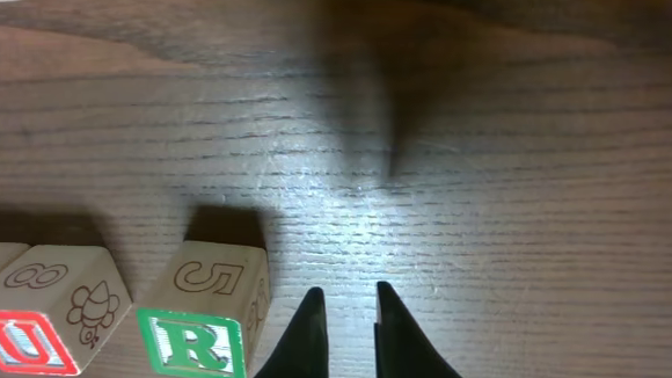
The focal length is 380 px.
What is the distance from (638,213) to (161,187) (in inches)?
5.66

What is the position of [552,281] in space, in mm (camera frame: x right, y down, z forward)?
(71, 30, 122)

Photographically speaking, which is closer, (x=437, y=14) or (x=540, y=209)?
(x=437, y=14)

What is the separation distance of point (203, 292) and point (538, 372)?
0.420 feet

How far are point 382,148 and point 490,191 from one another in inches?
1.34

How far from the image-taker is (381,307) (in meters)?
0.080

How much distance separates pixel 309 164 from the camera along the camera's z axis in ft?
0.361

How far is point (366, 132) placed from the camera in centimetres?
10.3

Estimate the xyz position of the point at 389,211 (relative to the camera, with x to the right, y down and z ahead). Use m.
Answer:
(0.017, 0.007, 0.115)

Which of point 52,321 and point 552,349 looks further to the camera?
point 552,349

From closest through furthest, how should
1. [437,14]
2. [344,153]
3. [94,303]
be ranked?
[437,14] → [344,153] → [94,303]

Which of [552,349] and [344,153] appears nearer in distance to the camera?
[344,153]

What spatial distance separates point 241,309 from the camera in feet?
0.351

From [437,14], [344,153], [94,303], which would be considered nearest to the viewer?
[437,14]

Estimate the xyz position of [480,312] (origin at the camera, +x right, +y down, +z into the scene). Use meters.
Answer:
(0.051, 0.043, 0.132)

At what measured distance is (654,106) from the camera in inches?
3.60

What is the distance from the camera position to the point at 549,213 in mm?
110

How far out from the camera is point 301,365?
0.201 feet

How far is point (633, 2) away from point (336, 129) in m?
0.074

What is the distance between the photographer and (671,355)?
0.434 ft

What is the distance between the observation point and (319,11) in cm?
8.9

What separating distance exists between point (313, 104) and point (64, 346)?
4.20 inches

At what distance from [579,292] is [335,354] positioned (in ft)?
0.299
